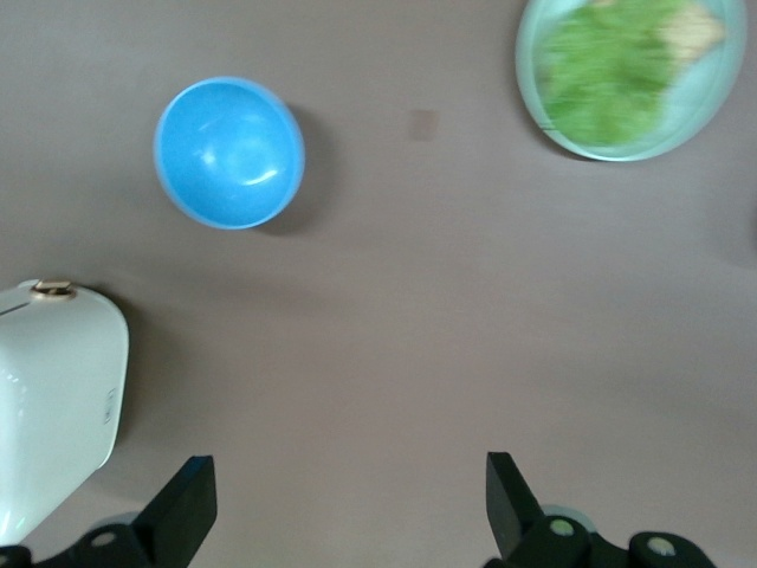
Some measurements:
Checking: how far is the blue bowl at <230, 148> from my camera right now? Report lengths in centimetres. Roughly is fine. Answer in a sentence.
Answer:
From where the picture was taken, the blue bowl at <230, 148> is about 46 centimetres away.
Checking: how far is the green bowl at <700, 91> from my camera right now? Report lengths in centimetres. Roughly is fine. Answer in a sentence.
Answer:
From where the picture was taken, the green bowl at <700, 91> is about 43 centimetres away.
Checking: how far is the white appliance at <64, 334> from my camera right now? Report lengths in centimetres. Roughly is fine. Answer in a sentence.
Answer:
From where the picture was taken, the white appliance at <64, 334> is about 42 centimetres away.
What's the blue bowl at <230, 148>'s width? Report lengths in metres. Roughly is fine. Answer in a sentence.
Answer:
The width of the blue bowl at <230, 148> is 0.14 metres.
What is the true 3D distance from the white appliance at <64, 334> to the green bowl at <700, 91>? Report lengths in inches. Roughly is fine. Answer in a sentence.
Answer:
The distance from the white appliance at <64, 334> to the green bowl at <700, 91> is 25 inches.
